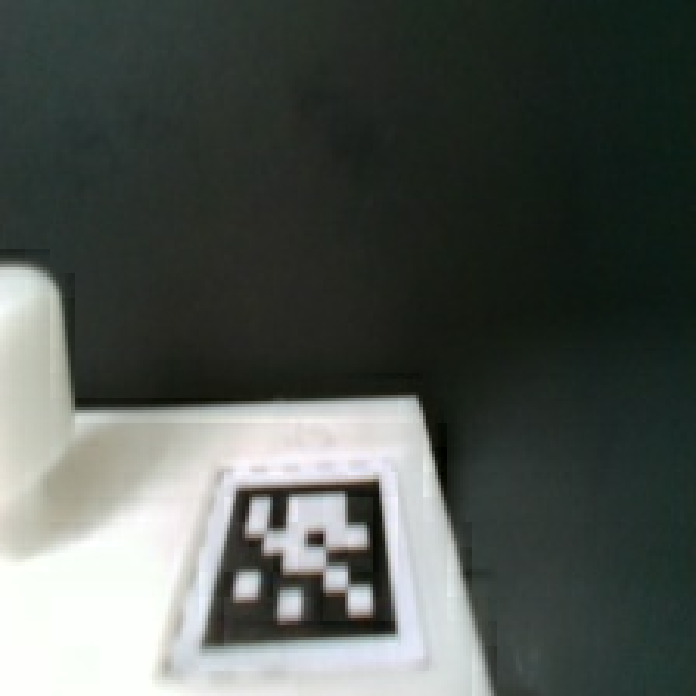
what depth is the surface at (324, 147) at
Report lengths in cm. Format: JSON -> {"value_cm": 8.3}
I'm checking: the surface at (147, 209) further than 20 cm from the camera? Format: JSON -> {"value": false}
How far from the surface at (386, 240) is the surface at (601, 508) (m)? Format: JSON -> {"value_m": 0.052}
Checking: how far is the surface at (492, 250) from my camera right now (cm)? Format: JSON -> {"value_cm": 8.7}
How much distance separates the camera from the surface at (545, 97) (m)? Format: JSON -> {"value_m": 0.083}
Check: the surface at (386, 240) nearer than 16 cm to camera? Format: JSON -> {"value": true}
